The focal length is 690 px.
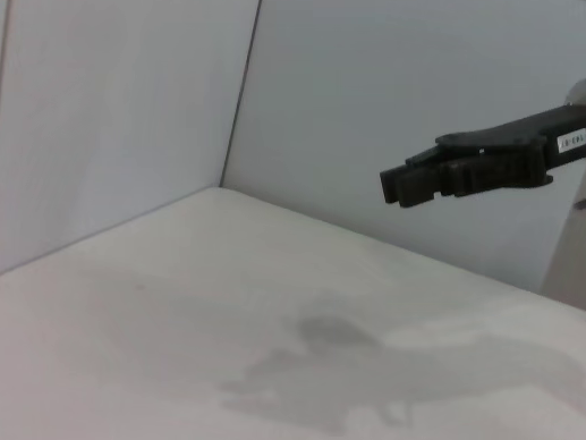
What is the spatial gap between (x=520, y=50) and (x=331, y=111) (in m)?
0.20

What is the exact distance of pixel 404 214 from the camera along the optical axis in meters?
0.74

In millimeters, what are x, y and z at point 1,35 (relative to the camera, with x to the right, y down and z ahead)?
(-170, -108, 409)

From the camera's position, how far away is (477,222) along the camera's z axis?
0.73 metres

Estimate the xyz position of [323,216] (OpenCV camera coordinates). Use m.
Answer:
(0.034, -0.004, 0.765)

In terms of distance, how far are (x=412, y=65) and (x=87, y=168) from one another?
0.35 metres

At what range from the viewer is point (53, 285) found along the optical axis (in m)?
0.48

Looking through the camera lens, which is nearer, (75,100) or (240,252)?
(75,100)

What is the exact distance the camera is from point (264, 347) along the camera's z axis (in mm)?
466

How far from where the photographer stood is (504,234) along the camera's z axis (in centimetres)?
72.7

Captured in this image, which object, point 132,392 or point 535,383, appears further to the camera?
point 535,383

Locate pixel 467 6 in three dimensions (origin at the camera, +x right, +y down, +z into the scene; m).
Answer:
(0.173, -0.213, 0.682)

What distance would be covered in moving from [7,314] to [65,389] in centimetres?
8.4

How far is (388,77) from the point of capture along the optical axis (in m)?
0.72

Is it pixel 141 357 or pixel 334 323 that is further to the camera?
pixel 334 323

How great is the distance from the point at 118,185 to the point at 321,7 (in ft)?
0.95

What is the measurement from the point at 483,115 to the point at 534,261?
0.16m

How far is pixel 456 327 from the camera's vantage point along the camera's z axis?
568 mm

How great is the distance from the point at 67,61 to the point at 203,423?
26.1 centimetres

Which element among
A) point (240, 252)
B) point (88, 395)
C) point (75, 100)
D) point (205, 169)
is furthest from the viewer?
point (205, 169)

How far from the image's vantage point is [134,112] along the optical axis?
0.57 m

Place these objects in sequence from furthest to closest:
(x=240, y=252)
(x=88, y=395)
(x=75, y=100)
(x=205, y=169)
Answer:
(x=205, y=169)
(x=240, y=252)
(x=75, y=100)
(x=88, y=395)

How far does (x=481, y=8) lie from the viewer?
680 mm
